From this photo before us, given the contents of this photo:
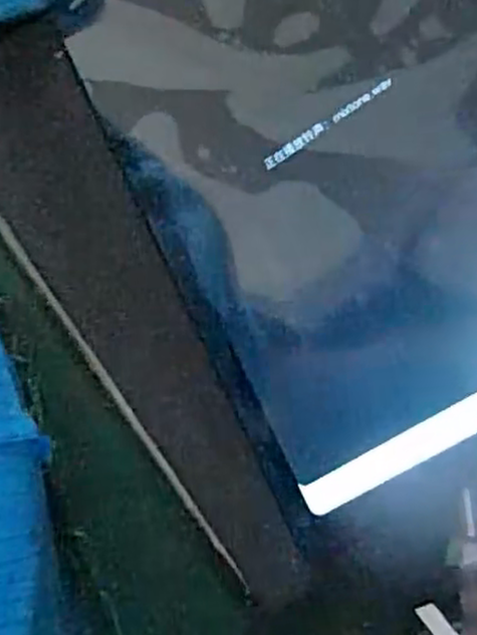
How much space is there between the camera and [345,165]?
0.25 metres

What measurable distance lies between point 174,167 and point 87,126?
4.5cm

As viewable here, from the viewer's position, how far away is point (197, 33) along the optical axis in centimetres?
27.5

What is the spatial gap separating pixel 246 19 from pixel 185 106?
4.0cm

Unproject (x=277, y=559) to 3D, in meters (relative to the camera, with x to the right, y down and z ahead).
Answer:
(0.014, 0.081, 0.259)

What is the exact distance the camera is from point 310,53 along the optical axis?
0.26 meters

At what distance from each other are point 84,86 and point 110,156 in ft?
0.11

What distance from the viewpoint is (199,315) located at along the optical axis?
269mm

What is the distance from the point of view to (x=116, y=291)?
277 millimetres

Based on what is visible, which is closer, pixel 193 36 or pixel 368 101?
pixel 368 101

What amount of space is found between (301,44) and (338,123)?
1.40 inches

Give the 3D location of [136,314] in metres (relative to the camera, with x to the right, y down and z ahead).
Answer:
(-0.037, -0.002, 0.274)

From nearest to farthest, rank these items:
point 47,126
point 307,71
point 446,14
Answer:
point 446,14 → point 307,71 → point 47,126

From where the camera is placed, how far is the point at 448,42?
0.23 m

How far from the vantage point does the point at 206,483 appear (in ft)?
0.87

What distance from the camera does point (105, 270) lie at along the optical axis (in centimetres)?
27.8

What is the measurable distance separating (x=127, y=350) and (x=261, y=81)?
110mm

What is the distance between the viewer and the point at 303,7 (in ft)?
0.85

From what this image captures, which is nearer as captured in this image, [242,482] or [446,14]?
[446,14]

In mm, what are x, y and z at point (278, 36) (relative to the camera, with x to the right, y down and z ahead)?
(15, -104, 263)

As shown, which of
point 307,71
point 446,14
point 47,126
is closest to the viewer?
point 446,14
